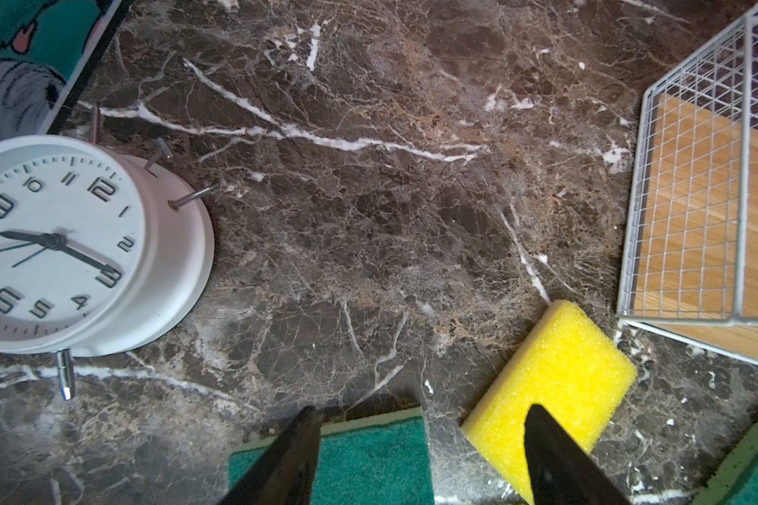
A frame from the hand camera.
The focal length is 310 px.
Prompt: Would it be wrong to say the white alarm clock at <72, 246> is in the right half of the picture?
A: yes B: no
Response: A

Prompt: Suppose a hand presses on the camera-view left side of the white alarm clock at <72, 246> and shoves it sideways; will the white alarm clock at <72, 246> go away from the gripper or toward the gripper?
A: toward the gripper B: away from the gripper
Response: A

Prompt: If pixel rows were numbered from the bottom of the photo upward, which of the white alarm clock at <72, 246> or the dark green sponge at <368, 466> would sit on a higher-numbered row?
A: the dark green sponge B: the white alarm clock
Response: B

